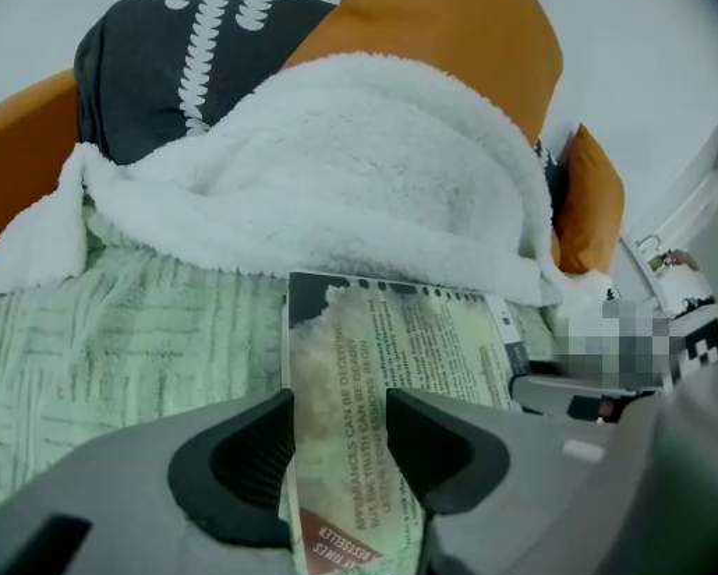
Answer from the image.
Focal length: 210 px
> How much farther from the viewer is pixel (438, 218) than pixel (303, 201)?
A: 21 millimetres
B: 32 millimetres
B
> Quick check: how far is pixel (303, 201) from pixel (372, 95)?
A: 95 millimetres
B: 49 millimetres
A
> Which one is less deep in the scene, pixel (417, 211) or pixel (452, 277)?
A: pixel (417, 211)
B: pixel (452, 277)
A
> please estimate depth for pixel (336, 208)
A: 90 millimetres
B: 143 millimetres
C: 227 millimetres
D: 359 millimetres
B
